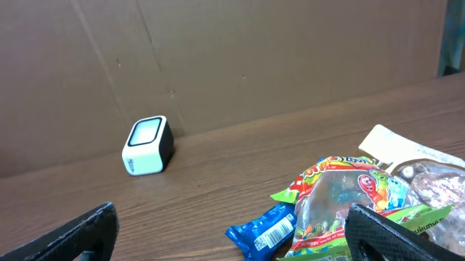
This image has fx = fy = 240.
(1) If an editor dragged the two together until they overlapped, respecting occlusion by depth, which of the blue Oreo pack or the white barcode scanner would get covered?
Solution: the white barcode scanner
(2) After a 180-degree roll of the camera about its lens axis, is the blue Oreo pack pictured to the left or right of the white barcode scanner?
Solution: left
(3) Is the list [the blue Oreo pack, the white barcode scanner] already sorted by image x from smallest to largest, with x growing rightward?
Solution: no
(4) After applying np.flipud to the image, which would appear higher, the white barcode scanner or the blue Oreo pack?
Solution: the blue Oreo pack
